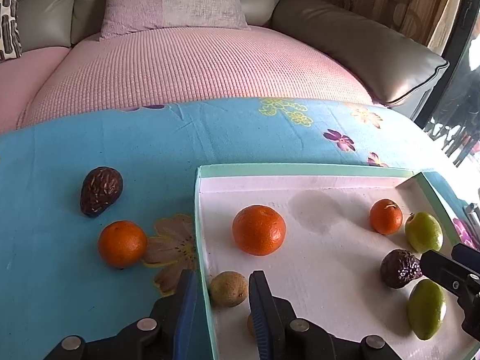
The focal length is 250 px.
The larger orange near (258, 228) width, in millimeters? 39 mm
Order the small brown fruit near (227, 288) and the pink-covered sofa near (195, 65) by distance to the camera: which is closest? the small brown fruit
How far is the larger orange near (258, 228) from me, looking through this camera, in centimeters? 17.0 cm
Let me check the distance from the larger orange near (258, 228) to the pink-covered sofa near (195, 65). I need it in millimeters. 347 mm
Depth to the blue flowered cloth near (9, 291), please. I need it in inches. 5.6 in
